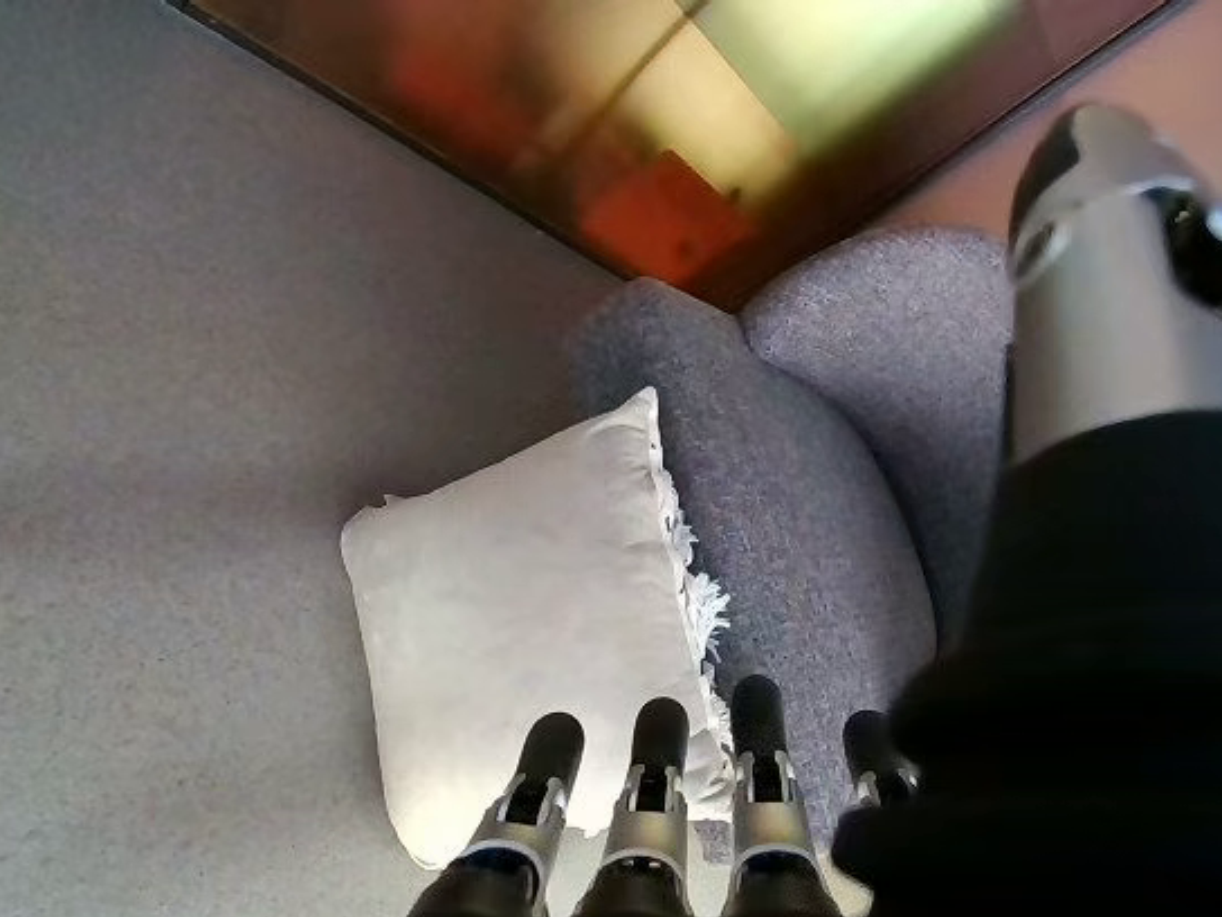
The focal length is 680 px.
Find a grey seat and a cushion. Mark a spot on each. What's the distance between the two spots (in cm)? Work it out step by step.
Grey seat: pixel (834, 410), depth ≈ 104.3 cm
Cushion: pixel (529, 589), depth ≈ 60.4 cm
Offset in the image plane ≈ 42.9 cm
Depth offset = 104.3 − 60.4 = 43.9 cm
Straight-line distance = √(offset in the image plane² + depth offset²) = √(42.9² + 43.9²) = 61.4 cm
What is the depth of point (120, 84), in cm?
76.6
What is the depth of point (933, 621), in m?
1.060
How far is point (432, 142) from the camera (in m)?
1.133
